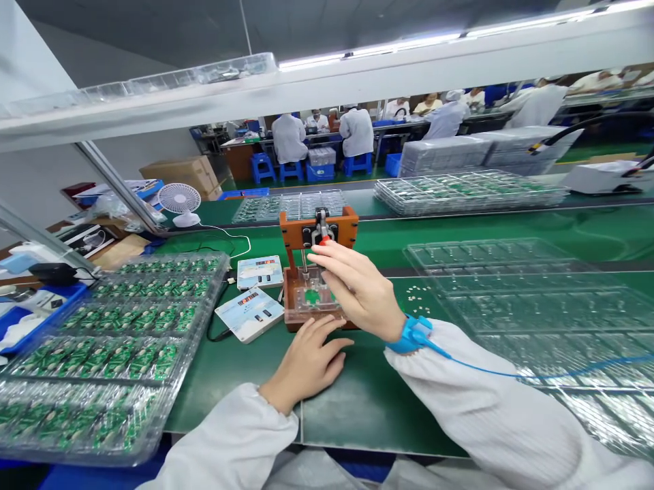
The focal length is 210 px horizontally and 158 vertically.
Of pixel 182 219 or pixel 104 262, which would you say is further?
pixel 182 219

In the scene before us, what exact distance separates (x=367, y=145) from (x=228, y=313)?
3.64 meters

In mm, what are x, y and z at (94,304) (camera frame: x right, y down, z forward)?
(-568, 198, 417)

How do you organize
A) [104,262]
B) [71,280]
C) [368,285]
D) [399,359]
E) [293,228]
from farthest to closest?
[104,262]
[71,280]
[293,228]
[399,359]
[368,285]

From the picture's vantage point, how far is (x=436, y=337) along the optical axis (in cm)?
26.2

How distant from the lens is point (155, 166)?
5.462 ft

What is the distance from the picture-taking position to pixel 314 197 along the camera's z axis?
3.478ft

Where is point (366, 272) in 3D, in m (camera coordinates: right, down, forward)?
(0.039, 0.039, 0.239)

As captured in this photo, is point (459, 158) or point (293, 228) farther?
point (459, 158)

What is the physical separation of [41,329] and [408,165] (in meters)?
2.58

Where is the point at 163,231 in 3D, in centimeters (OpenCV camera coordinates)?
(-71.4, -8.0, 80.9)

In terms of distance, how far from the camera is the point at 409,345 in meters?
0.25

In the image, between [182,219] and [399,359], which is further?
[182,219]

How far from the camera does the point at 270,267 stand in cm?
55.3

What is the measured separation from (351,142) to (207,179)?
234.1 cm

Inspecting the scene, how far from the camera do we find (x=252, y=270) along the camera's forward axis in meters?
0.54

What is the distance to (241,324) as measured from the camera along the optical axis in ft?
1.33

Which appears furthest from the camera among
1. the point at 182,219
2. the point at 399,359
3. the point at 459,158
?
the point at 459,158

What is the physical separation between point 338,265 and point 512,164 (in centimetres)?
259.9

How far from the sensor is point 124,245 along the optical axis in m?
0.71

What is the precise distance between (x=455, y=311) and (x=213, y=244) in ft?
2.30

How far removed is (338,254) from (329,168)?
149.15 inches

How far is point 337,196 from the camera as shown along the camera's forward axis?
105.6 centimetres
